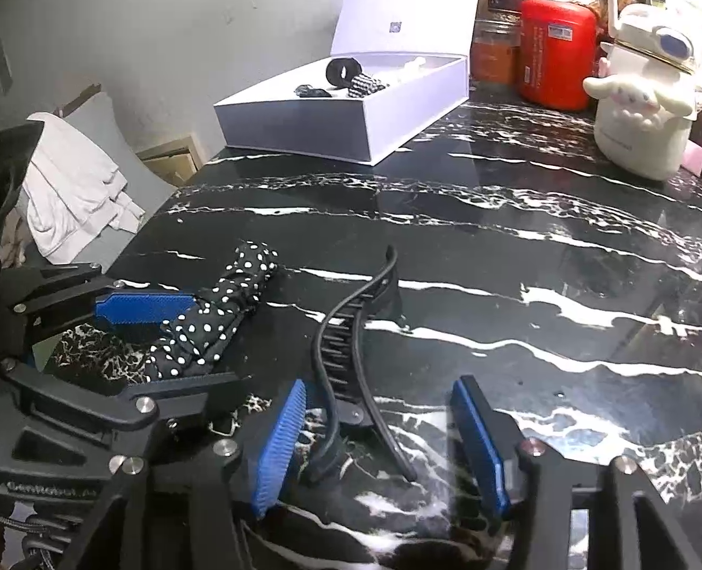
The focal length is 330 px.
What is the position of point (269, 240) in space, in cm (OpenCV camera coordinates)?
(-5.4, -2.9, 21.3)

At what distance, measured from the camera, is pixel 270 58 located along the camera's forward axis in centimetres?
59.5

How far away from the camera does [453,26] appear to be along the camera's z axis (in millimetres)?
310

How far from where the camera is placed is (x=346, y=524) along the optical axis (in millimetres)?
96

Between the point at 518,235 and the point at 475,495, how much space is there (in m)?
0.145

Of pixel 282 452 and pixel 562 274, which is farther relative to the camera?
pixel 562 274

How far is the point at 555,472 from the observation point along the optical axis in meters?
0.058

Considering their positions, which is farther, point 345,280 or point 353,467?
point 345,280

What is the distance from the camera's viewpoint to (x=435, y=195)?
21.6 cm

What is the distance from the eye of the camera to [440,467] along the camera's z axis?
4.09 inches

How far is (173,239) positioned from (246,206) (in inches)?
2.67

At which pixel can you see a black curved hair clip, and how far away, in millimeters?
[352, 333], 141 millimeters

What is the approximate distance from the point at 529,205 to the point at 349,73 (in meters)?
0.294

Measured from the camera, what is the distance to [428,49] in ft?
1.117

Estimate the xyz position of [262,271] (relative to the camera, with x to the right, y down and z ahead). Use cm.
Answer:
(-4.7, -0.7, 17.1)

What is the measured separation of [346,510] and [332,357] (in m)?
0.063

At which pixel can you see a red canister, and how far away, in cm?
[556, 51], 26.1 cm

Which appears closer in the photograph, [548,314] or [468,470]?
[468,470]

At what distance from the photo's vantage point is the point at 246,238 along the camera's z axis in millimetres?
221

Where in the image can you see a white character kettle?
(644,118)
